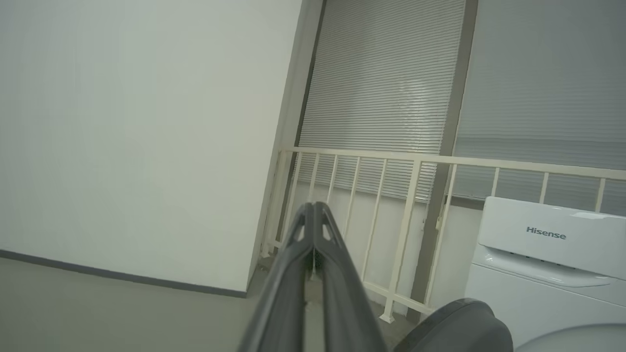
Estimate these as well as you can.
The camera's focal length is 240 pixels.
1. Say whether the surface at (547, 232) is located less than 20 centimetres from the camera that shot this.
No
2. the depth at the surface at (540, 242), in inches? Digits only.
16.3
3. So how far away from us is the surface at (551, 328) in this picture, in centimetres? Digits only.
38.6
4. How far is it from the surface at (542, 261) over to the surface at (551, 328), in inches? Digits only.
4.4
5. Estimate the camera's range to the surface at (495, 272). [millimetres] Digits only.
439
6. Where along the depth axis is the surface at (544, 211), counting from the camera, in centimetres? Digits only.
42.4
